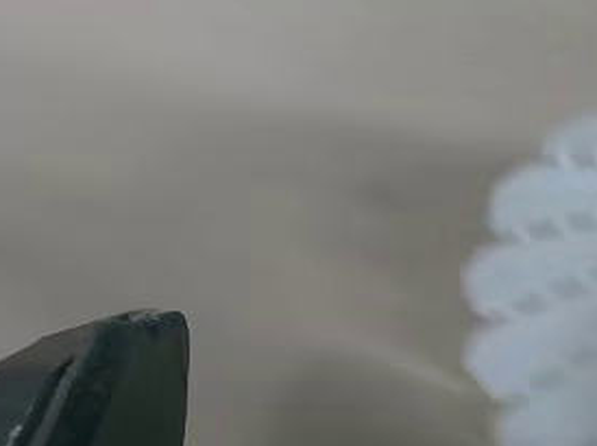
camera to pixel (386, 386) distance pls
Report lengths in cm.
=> about 10.9cm
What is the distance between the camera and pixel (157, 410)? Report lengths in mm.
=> about 86mm
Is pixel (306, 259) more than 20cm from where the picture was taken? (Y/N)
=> N
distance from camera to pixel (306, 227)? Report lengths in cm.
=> about 13.1cm
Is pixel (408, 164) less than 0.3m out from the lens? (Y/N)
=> Y
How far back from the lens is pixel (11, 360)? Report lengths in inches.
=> about 3.1in
